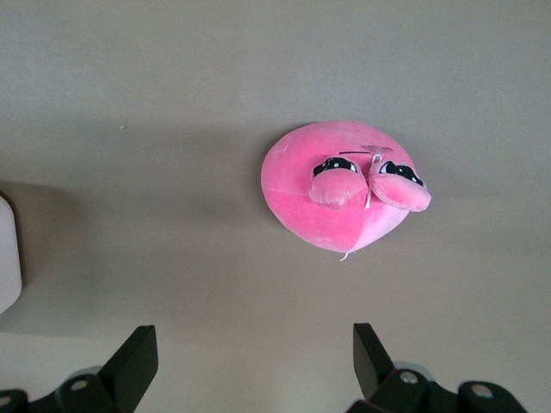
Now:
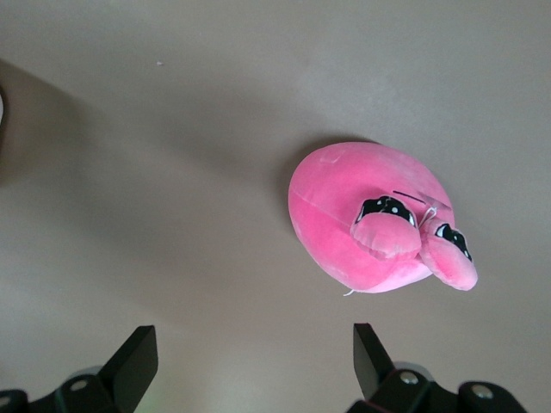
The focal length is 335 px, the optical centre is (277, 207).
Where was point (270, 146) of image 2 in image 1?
[237, 159]
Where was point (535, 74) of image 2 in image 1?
[433, 14]
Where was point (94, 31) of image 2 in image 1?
[63, 121]
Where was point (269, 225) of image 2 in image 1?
[262, 228]
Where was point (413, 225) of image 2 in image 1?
[355, 171]
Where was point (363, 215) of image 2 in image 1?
[313, 179]
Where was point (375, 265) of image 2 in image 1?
[348, 220]
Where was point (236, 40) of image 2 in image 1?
[176, 84]
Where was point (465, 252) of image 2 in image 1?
[412, 178]
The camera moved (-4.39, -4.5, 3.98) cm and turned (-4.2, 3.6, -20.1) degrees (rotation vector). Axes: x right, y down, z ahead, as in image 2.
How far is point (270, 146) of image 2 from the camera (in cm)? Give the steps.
In image 1: (237, 159)
Lens distortion: small
With the camera's turn undone = (237, 159) rotated by (4.2, -3.6, 20.1) degrees = (239, 119)
Parallax in x = 239 - 270 = -31 px
Pixels from centre = 239 - 277 = -38 px
Depth = (focal length * move right - pixels from centre * move ahead) / parallax = (335 * (-4.39) - (-38) * 3.98) / (-31) = (-1470.65 - (-151.24)) / (-31) = -1319.41 / (-31) = 42.6 cm
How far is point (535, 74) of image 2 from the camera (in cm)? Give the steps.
In image 1: (433, 14)
Lens distortion: small
With the camera's turn undone = (433, 14) rotated by (4.2, -3.6, 20.1) degrees = (475, 51)
Parallax in x = 475 - 535 = -60 px
Pixels from centre = 475 - 277 = 198 px
Depth = (focal length * move right - pixels from centre * move ahead) / parallax = (335 * (-4.39) - 198 * 3.98) / (-60) = (-1470.65 - 788.04) / (-60) = -2258.69 / (-60) = 37.6 cm
